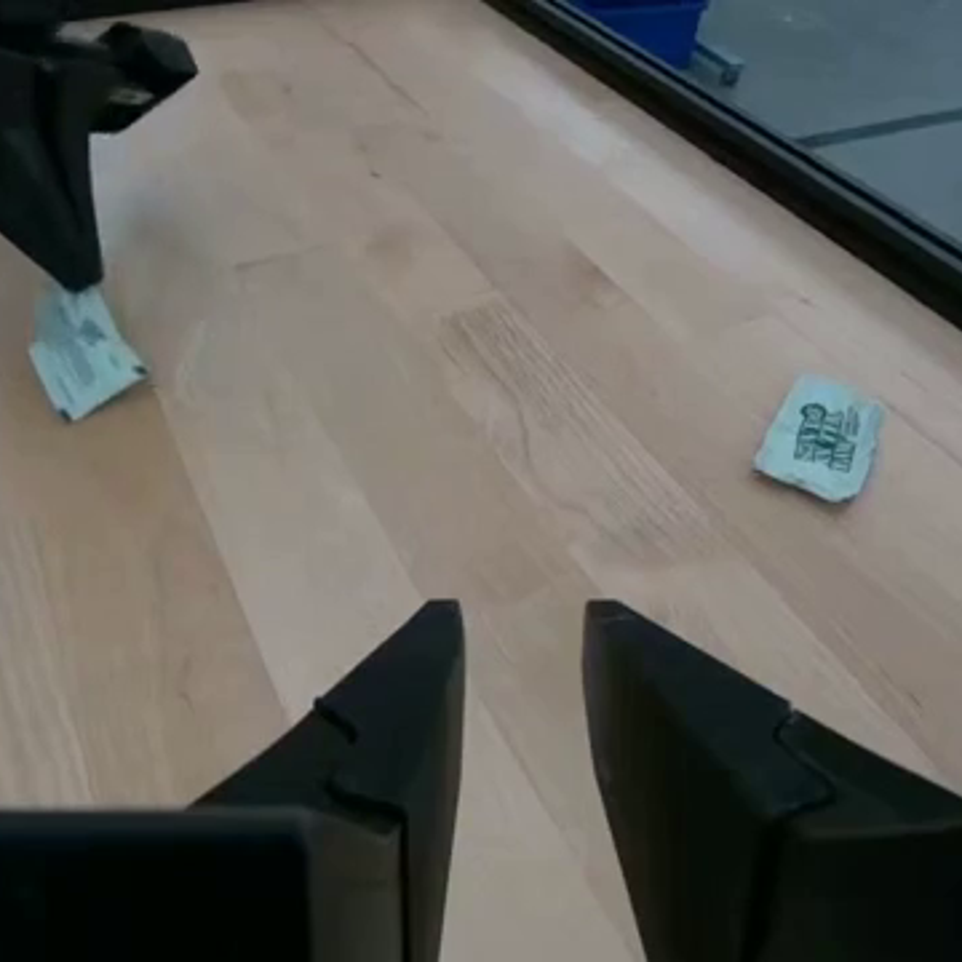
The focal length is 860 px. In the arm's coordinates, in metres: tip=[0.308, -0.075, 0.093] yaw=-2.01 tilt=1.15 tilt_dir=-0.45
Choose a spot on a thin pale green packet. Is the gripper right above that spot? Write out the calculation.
Thin pale green packet: pixel (819, 442)
Where the gripper would land: (476, 926)
Offset right in the image ≈ 0.121 m
Offset up in the image ≈ 0.152 m
Image right, in the arm's axes = (cos(yaw), sin(yaw)) = (cos(-2.01), sin(-2.01)) = (-0.425, -0.905)
Image up, in the arm's axes = (-sin(yaw), cos(yaw)) = (0.905, -0.425)
Move = offset right · image right + offset up · image up = 0.121 · (-0.425, -0.905) + 0.152 · (0.905, -0.425) = (0.086, -0.174) m
New position = tip + move = (0.308, -0.075) + (0.086, -0.174) = (0.394, -0.249) m
Length of the move = √(0.086² + (-0.174)²) = 0.194 m
Lined up (within 0.02 m)? 0.194 ≥ 0.02, so no
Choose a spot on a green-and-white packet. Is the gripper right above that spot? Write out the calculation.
Green-and-white packet: pixel (89, 364)
Where the gripper would land: (476, 926)
Offset right in the image ≈ -0.131 m
Offset up in the image ≈ 0.180 m
Image right, in the arm's axes = (cos(yaw), sin(yaw)) = (cos(-2.01), sin(-2.01)) = (-0.425, -0.905)
Image up, in the arm's axes = (-sin(yaw), cos(yaw)) = (0.905, -0.425)
Move = offset right · image right + offset up · image up = -0.131 · (-0.425, -0.905) + 0.180 · (0.905, -0.425) = (0.219, 0.042) m
New position = tip + move = (0.308, -0.075) + (0.219, 0.042) = (0.527, -0.033) m
Length of the move = √(0.219² + 0.042²) = 0.223 m
Lined up (within 0.02 m)? 0.223 ≥ 0.02, so no
